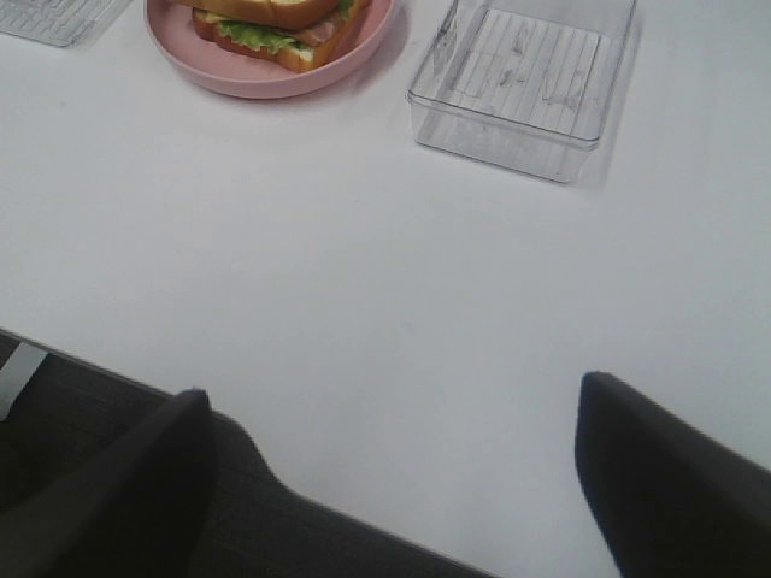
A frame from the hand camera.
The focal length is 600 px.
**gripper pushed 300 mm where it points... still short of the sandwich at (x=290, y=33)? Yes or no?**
Yes

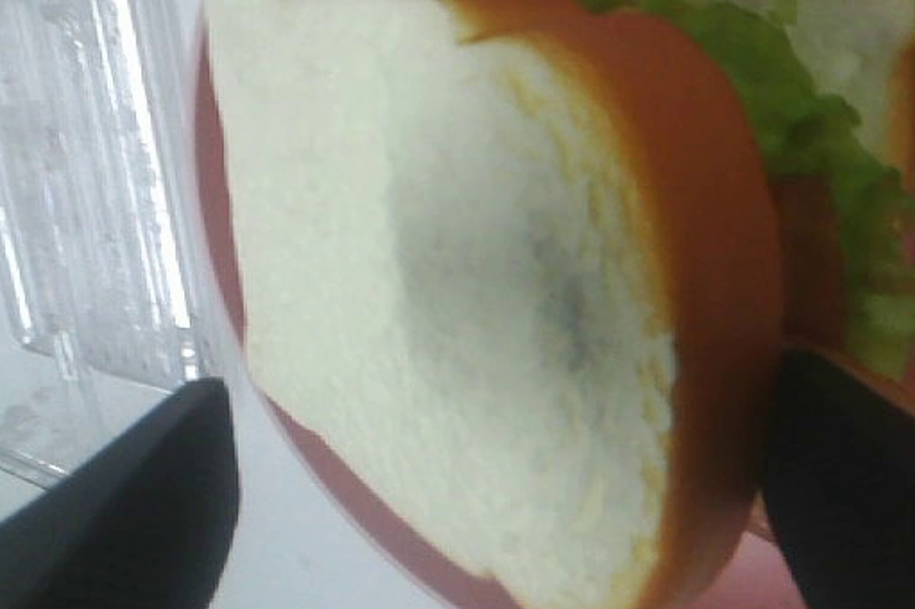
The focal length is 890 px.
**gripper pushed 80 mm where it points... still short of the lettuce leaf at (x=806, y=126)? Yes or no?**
No

